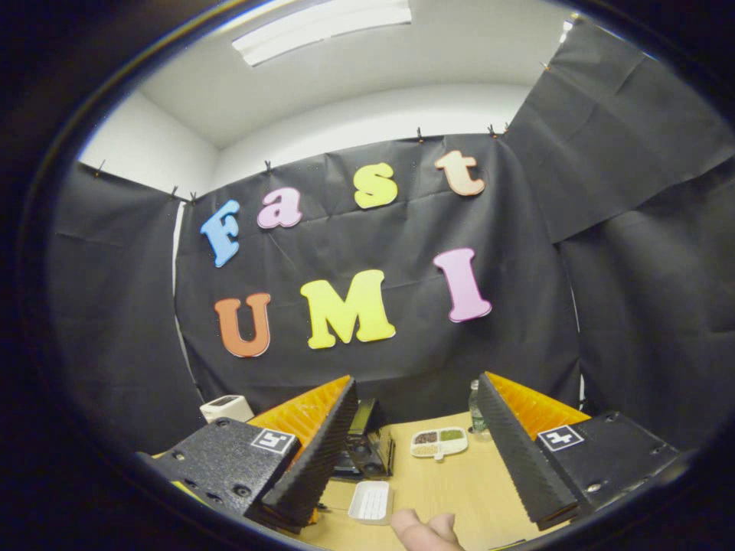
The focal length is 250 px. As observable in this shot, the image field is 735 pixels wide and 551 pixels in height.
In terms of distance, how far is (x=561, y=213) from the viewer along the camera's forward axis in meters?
0.726

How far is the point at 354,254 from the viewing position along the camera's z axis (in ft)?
3.398

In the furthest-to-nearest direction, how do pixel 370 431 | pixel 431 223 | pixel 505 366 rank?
1. pixel 431 223
2. pixel 505 366
3. pixel 370 431

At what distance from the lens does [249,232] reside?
1091mm

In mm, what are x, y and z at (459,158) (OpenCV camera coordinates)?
(434, -674, 1033)

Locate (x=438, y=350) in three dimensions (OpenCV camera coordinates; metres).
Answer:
(0.260, 0.320, 0.855)

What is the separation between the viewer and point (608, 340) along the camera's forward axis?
51.4 cm

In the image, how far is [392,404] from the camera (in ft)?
2.731

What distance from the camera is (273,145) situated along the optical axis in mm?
1376

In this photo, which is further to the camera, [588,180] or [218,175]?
[218,175]

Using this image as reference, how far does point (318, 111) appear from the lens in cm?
145.5

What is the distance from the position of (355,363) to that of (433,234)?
67.2cm

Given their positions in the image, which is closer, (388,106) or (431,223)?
(431,223)

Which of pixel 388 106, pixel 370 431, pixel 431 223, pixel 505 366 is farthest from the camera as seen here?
pixel 388 106

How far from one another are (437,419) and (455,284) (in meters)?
0.588

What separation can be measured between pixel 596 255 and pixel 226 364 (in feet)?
5.208

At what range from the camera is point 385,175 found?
43.03 inches

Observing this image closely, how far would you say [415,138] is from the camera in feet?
3.693

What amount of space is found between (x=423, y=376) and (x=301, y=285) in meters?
0.659

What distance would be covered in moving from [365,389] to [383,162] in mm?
1180

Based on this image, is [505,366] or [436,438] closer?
[436,438]

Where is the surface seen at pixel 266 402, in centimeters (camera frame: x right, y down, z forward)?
(-46.5, 61.4, 87.4)

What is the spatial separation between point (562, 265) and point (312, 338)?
111.6 cm
